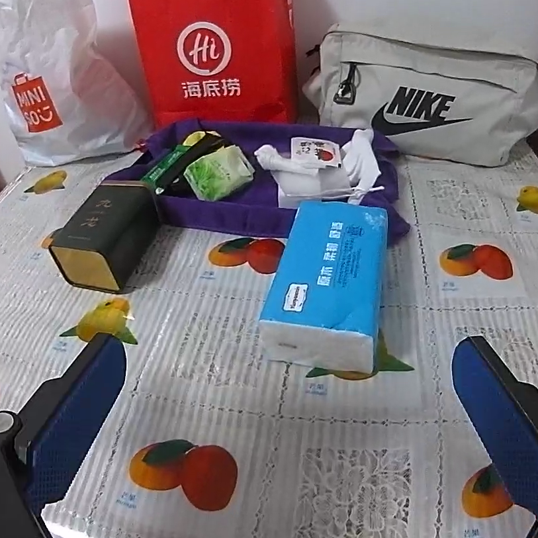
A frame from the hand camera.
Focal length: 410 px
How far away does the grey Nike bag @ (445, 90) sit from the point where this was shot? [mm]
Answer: Roughly 522 mm from the viewpoint.
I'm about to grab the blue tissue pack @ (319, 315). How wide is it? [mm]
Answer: The blue tissue pack @ (319, 315): about 88 mm.
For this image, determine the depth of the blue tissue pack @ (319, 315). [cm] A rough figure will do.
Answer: Approximately 30 cm.
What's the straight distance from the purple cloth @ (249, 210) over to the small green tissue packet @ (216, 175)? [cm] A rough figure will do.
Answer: About 8 cm apart.
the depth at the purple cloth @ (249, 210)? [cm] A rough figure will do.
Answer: Roughly 45 cm from the viewpoint.
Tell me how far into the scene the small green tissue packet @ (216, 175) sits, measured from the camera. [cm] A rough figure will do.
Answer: About 50 cm from the camera.
